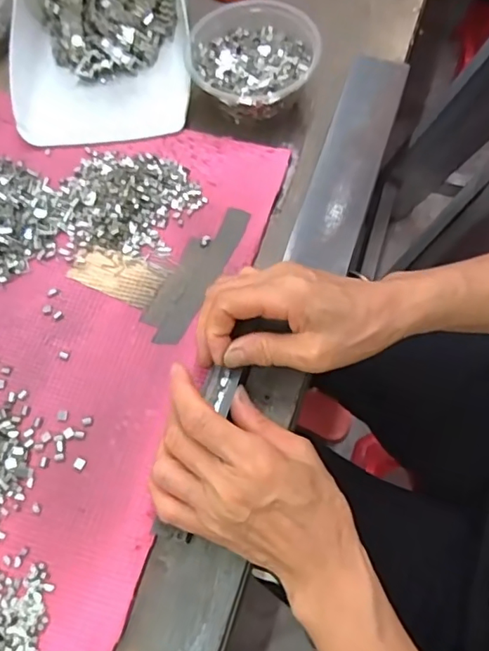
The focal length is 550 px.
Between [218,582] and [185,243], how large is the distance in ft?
0.79

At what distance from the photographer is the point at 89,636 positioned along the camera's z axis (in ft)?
1.06

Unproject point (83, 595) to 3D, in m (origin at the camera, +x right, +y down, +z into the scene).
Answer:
(-0.099, 0.167, 0.331)

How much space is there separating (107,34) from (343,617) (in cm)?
49.8

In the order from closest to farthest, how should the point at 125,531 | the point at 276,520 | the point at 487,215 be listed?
the point at 276,520, the point at 125,531, the point at 487,215

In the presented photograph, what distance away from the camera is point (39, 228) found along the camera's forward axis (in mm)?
430

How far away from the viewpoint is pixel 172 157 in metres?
0.46

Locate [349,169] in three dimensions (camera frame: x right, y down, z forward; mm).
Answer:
(85, -126, 450)

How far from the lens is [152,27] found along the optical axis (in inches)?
20.03

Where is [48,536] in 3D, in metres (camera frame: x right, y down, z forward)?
(-0.126, 0.136, 0.345)

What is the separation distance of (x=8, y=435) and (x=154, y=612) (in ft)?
0.49

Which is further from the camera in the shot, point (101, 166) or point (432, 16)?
point (432, 16)

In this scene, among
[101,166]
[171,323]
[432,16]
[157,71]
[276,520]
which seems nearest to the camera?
[276,520]

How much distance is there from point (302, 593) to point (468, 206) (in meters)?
0.48

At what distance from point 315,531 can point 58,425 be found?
0.19 meters

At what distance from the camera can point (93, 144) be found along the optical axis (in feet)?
1.52

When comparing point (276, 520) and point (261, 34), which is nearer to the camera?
point (276, 520)

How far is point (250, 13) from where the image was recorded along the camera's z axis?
46.6 cm

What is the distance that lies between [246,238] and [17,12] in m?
0.30

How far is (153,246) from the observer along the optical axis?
422 millimetres

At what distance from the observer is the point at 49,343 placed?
397mm

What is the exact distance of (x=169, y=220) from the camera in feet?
1.41

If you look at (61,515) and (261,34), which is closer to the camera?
(61,515)
